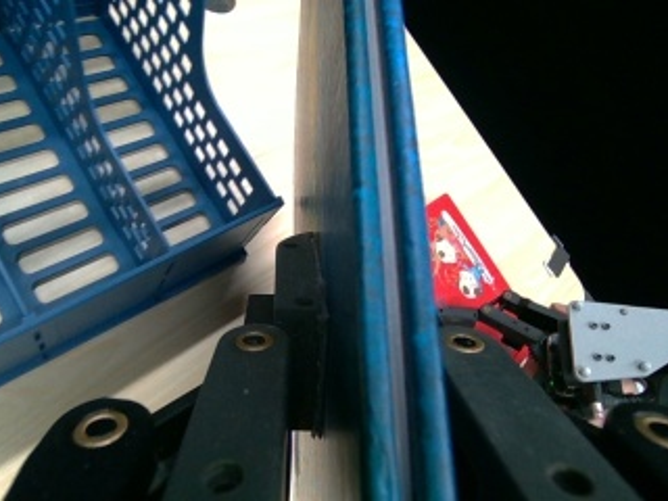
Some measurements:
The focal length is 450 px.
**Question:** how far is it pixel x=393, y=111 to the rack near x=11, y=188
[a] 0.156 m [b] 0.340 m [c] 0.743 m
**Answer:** b

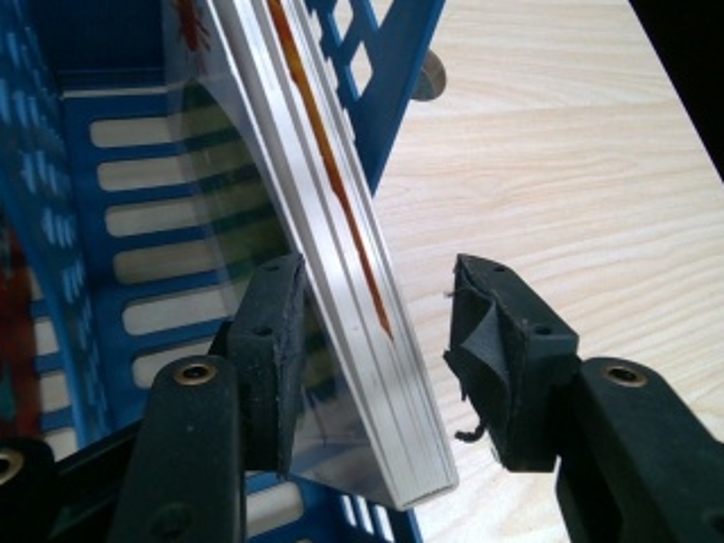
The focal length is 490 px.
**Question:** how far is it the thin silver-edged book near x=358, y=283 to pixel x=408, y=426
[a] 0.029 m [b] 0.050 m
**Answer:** a

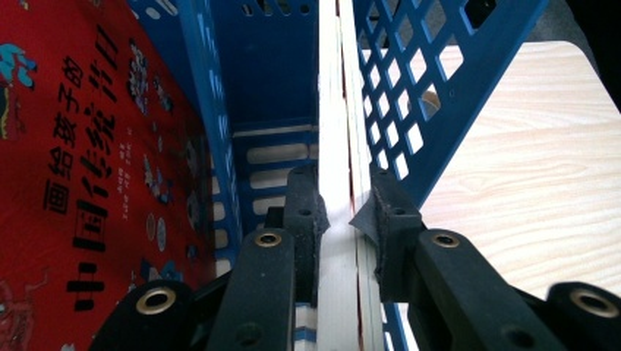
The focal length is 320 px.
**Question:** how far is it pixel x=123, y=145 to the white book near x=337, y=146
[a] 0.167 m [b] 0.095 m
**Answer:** b

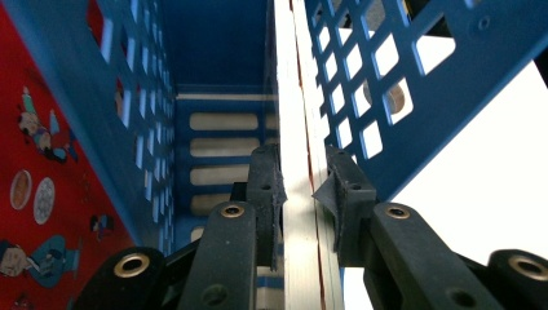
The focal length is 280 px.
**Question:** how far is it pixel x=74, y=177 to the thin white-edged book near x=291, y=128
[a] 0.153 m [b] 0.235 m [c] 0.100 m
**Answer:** c

